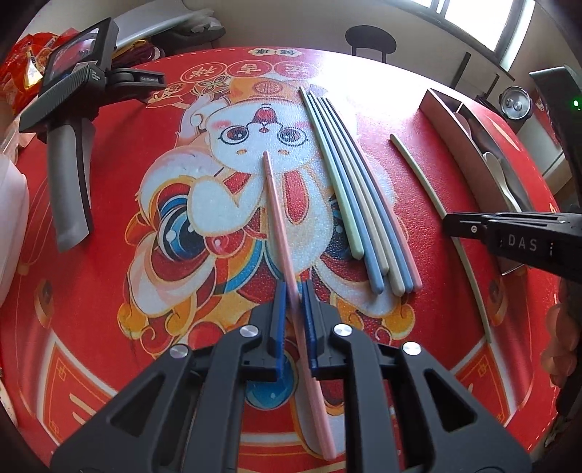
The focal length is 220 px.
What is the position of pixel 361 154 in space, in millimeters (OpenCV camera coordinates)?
(64, -73, 189)

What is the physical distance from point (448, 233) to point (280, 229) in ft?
0.463

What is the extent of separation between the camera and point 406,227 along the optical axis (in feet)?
0.531

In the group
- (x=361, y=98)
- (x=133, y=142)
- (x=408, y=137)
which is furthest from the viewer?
(x=361, y=98)

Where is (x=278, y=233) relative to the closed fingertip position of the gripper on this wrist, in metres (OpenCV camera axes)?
(-0.008, -0.035, 0.019)

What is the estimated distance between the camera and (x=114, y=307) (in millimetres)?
113

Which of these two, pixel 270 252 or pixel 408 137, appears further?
pixel 408 137

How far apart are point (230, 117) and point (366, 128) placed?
0.484 ft

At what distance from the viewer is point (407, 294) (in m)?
0.137

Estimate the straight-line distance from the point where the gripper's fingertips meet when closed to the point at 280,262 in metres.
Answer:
0.021

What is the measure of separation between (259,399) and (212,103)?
0.932ft

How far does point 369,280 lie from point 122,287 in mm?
170

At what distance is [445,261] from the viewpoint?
0.496 feet

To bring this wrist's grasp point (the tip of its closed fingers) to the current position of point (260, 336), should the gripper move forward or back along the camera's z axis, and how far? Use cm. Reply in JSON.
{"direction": "back", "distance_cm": 5.8}

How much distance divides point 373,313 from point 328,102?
0.230 metres

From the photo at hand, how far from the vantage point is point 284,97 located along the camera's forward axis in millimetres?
232

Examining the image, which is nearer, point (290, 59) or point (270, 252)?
point (270, 252)

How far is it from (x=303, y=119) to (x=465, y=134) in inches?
7.64

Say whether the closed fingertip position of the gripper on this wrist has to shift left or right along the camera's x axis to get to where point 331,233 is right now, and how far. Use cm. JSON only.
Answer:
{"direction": "right", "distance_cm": 2.9}

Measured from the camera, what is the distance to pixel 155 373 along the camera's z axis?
47 mm

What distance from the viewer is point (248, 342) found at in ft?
0.225

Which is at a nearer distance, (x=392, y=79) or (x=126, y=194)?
(x=126, y=194)

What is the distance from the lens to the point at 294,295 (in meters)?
0.128

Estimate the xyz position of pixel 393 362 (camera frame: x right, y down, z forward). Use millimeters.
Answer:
(35, 44, 62)

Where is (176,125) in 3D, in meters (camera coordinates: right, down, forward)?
(-0.123, -0.117, 0.198)

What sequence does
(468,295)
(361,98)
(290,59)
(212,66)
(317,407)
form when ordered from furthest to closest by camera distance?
(290,59)
(212,66)
(361,98)
(468,295)
(317,407)

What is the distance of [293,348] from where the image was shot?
0.117 m
